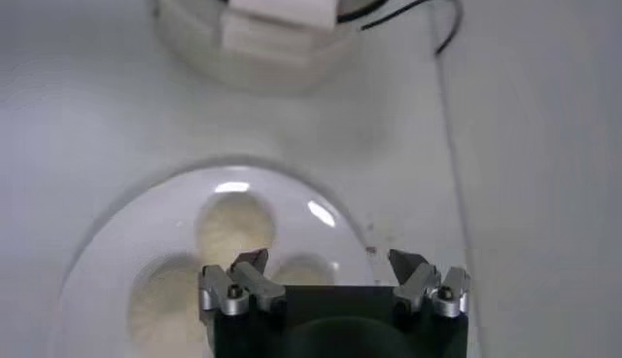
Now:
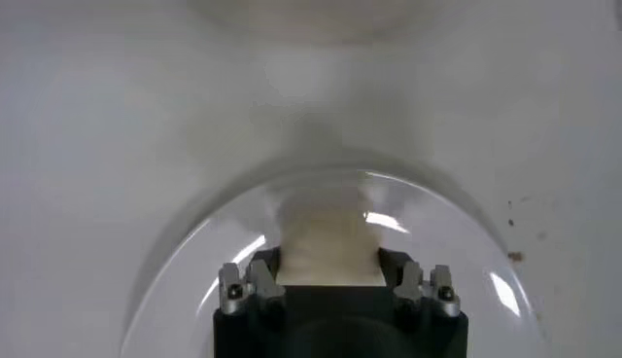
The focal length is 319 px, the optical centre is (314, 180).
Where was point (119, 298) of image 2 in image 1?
[98, 204]
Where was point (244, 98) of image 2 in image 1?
[222, 82]
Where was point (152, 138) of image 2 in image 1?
[149, 96]
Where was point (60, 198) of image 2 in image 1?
[69, 124]
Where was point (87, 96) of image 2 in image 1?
[107, 58]
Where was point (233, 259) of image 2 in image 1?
[193, 187]
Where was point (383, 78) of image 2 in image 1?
[323, 88]
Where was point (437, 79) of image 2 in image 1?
[361, 96]
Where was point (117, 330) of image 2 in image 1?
[92, 228]
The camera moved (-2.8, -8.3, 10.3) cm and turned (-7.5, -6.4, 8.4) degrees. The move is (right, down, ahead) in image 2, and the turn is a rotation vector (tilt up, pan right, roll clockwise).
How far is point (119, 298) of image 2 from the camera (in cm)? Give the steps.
In image 1: (98, 204)
Lens distortion: small
Without the rotation = (98, 204) rotated by (7.5, 6.4, -8.4) degrees = (150, 189)
Disparity in y = 189 - 298 = -109 px
Pixels from centre = 189 - 180 = 9 px
Depth = (focal length × move down - pixels from centre × move ahead) / disparity = (319 × (-8.3) - 9 × 10.3) / (-109) = (-2647.7 - 92.7) / (-109) = -2740.4 / (-109) = 25.1 cm
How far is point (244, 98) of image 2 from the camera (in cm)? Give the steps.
In image 1: (222, 82)
Lens distortion: small
Without the rotation = (222, 82) rotated by (7.5, 6.4, -8.4) degrees = (240, 50)
Disparity in y = 50 - 98 = -48 px
Pixels from centre = 50 - 180 = -130 px
Depth = (focal length × move down - pixels from centre × move ahead) / disparity = (319 × (-8.3) - (-130) × 10.3) / (-48) = (-2647.7 - (-1339)) / (-48) = -1308.7 / (-48) = 27.3 cm
